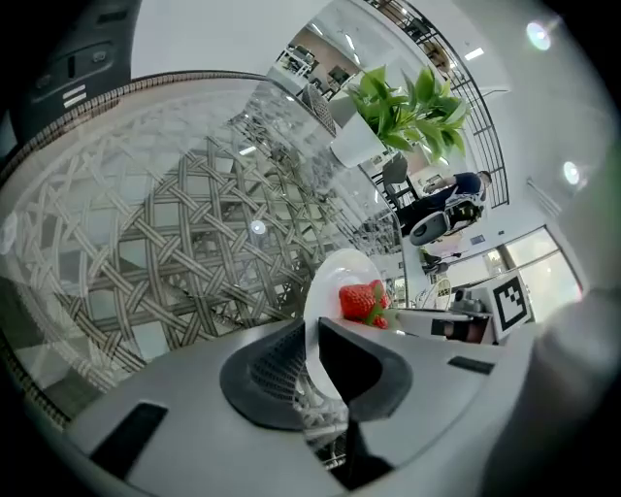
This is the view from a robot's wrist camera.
> Find the distance between the spot at (326, 182) and the camera. Use millimetres. Leave out the unit.
248
> which is deeper the spot at (441, 194) or the spot at (189, 202)
spot at (441, 194)
> For the log: distance between the spot at (417, 152) and the spot at (277, 182), in millimetres? Leave out the unit.
4577
